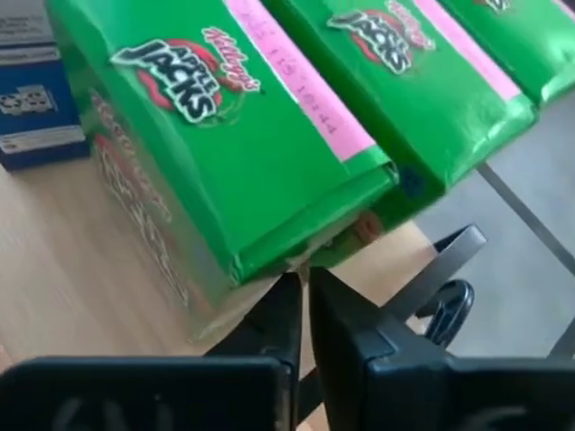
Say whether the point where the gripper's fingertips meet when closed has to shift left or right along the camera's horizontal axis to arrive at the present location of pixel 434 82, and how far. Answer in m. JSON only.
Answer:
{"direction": "right", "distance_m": 0.028}

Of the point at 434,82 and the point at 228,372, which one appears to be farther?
the point at 434,82

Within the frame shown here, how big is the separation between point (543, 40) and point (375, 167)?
2.90 inches

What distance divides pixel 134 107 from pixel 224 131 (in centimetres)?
1.7

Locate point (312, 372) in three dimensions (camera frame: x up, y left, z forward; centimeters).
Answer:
(-7.2, -1.1, 17.9)

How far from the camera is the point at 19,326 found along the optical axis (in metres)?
0.151

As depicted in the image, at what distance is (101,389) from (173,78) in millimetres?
53

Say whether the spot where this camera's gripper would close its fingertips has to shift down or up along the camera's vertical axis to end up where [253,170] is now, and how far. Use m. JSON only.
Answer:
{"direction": "up", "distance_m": 0.026}

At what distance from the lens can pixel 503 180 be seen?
169.2 cm

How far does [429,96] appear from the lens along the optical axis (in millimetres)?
89

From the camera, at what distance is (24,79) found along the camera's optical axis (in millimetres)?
129

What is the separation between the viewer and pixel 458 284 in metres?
0.353

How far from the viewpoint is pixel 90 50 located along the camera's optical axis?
2.78 inches

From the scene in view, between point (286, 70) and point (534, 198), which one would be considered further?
point (534, 198)

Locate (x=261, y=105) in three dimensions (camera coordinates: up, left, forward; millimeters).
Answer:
(20, 5, 73)

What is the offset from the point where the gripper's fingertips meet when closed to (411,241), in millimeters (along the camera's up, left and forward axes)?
(4, -64, 114)

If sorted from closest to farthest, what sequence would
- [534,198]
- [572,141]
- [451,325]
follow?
[451,325], [534,198], [572,141]

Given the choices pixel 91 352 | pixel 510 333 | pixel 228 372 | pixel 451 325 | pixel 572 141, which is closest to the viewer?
pixel 228 372

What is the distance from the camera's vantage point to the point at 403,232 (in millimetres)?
224

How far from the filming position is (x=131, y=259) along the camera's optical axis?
174 mm

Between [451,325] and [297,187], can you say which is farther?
[451,325]

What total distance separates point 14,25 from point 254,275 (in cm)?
10.9

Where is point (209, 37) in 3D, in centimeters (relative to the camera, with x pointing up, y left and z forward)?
(3.4, 1.5, 7.4)

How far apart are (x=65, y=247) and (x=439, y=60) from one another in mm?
162

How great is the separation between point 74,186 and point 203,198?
145mm

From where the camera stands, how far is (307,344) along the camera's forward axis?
0.185 m

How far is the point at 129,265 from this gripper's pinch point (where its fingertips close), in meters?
0.100
